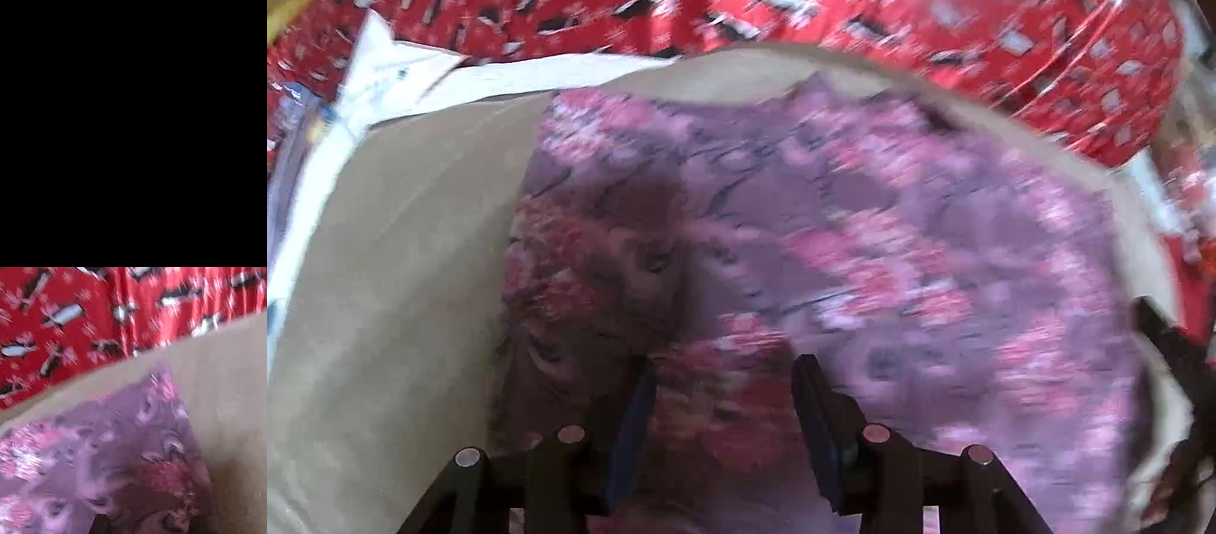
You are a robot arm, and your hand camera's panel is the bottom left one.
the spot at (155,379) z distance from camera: 7.6 inches.
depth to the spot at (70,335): 12.4 inches.
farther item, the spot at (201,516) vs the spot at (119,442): The spot at (119,442).
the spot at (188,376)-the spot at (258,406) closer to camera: The spot at (258,406).
